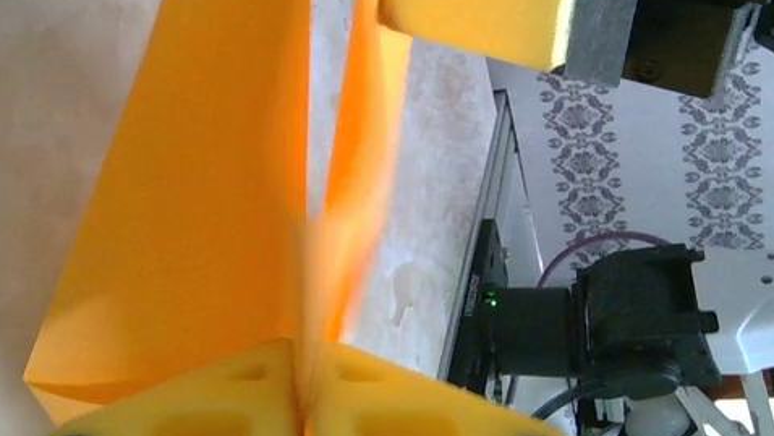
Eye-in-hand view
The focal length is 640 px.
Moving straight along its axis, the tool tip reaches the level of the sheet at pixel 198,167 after 3.3 cm.
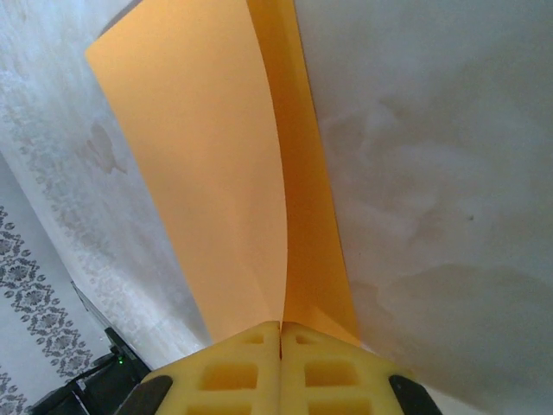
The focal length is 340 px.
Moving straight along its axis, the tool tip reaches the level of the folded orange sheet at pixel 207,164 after 3.6 cm.
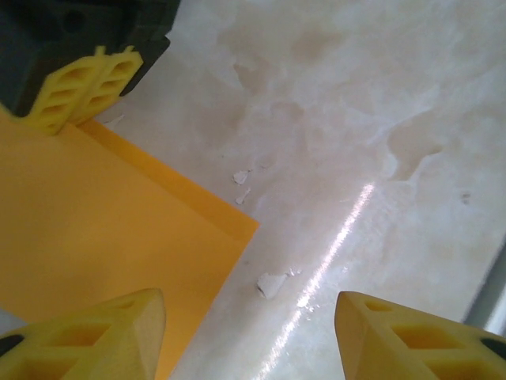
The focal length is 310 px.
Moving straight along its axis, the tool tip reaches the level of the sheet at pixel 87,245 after 4.2 cm.
